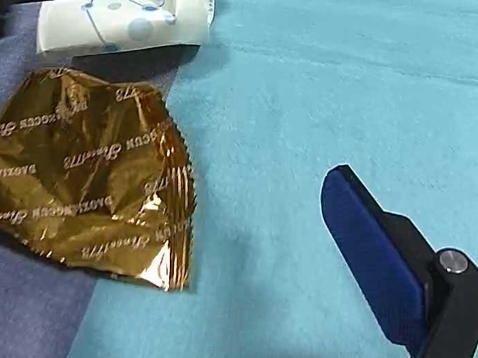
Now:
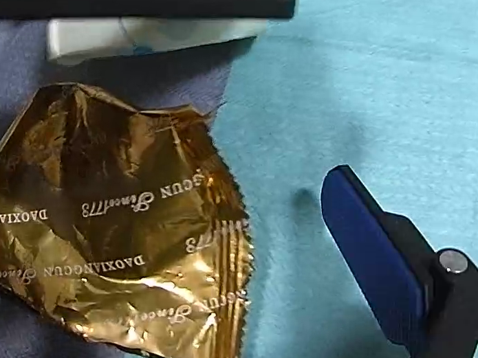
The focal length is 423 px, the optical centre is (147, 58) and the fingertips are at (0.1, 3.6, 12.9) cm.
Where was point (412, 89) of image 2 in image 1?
[322, 83]
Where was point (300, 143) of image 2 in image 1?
[233, 120]
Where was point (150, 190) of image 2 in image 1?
[118, 143]
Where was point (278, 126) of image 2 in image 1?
[216, 108]
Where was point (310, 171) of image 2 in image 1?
[240, 140]
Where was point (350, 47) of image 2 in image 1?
[272, 52]
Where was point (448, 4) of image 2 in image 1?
[354, 20]
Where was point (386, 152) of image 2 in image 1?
[300, 129]
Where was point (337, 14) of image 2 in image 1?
[262, 27]
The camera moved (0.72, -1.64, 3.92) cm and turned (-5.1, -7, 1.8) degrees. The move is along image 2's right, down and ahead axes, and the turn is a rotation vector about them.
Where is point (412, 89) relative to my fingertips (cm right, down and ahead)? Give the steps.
In image 1: (322, 83)
Lens distortion: significant, but it mostly cancels in the depth
With the camera's turn undone = (322, 83) rotated by (5.1, 7, -1.8) degrees = (386, 39)
Parallax in y = 39 - 89 = -50 px
Pixels from centre = 39 - 58 = -19 px
Depth = (focal length · move down - pixels from centre · move ahead) / parallax = (423 · (-1.64) - (-19) · 3.92) / (-50) = (-693.72 - (-74.48)) / (-50) = -619.24 / (-50) = 12.4 cm
Right of the camera ≈ 9.1 cm
Down from the camera ≈ 1.1 cm
From the fingertips = (right, down, depth) - fingertips = (9.1, 1.1, 12.4) - (0.1, 3.6, 12.9) = (9.0, -2.5, -0.5) cm
Between the fingers? no
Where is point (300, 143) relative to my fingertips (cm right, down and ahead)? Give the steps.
In image 1: (233, 120)
Lens distortion: significant, but it mostly cancels in the depth
With the camera's turn undone = (233, 120) rotated by (5.1, 7, -1.8) degrees = (289, 80)
Parallax in y = 80 - 143 = -63 px
Pixels from centre = 80 - 58 = 22 px
Depth = (focal length · move down - pixels from centre · move ahead) / parallax = (423 · (-1.64) - 22 · 3.92) / (-63) = (-693.72 - 86.24) / (-63) = -779.96 / (-63) = 12.4 cm
Right of the camera ≈ 4.8 cm
Down from the camera ≈ 2.7 cm
From the fingertips = (right, down, depth) - fingertips = (4.8, 2.7, 12.4) - (0.1, 3.6, 12.9) = (4.7, -0.9, -0.5) cm
Between the fingers? maybe
